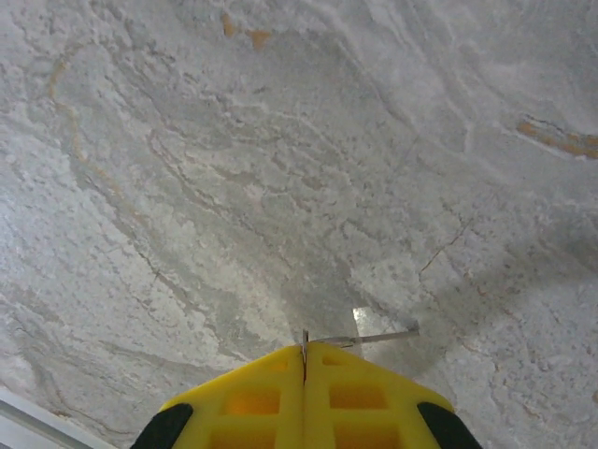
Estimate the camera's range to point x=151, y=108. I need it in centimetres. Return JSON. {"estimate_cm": 9.5}
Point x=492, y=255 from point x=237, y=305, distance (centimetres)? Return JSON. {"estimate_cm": 7.8}
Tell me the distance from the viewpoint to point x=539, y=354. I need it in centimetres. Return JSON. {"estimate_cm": 11.3}
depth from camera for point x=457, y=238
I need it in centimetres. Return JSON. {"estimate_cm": 10.0}
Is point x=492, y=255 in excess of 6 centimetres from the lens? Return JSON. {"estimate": true}
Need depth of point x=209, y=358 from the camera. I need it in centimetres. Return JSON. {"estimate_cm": 12.9}
